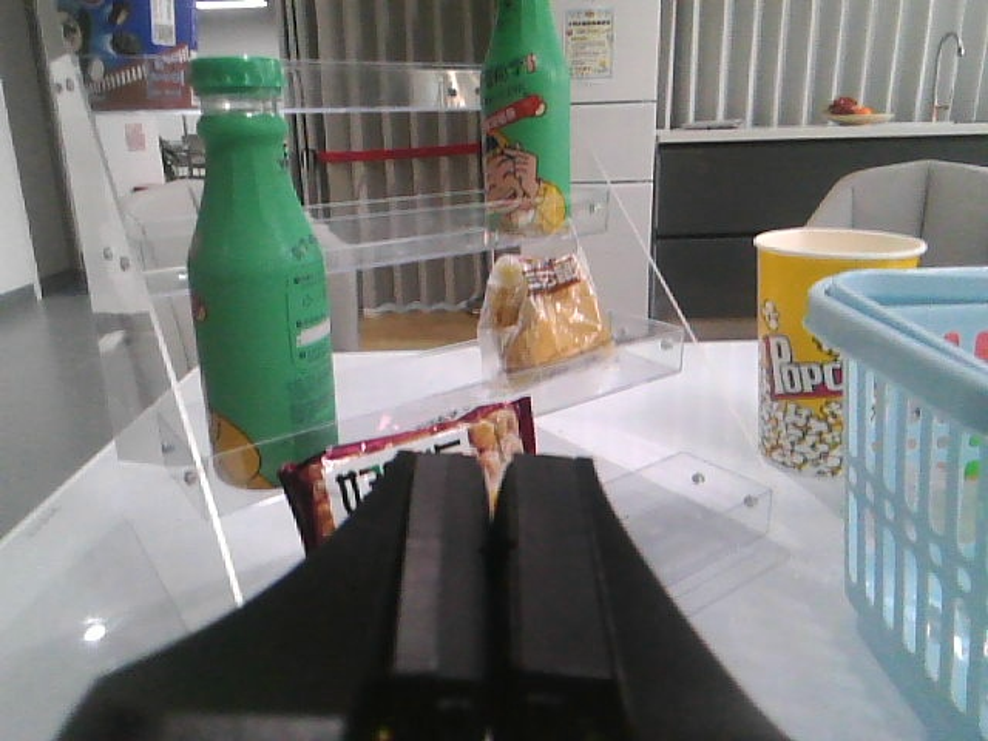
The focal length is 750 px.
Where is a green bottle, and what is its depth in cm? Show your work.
Pixel: (255, 255)
Edges: (188, 277), (323, 262)
Apparent size = √((323 − 188)² + (277 − 262)²) = 136 px
True size ≈ 6.4 cm
Distance = focal length × true size / apparent size = 750 × 6.4 / 136 = 35.3 cm
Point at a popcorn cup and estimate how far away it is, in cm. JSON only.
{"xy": [800, 377], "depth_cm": 57.8}
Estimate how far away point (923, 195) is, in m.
1.61
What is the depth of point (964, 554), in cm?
31.1
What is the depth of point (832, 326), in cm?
36.3
